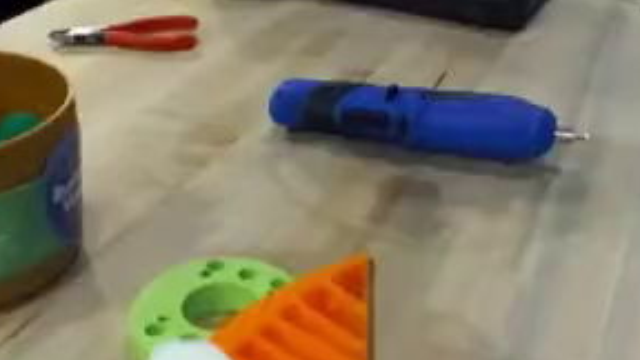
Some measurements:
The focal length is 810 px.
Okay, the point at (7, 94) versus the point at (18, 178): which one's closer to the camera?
That's the point at (18, 178).
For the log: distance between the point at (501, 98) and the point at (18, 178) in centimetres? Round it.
Somewhere around 32 cm.
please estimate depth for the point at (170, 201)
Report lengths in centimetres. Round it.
About 53 cm.
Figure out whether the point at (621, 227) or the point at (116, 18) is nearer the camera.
the point at (621, 227)
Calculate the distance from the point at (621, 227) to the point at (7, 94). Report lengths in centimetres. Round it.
Estimated: 38 cm.
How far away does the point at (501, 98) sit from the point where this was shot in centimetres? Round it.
Close to 57 cm.
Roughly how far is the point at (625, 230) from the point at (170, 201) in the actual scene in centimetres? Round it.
29 cm
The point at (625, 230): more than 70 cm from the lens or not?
Nope
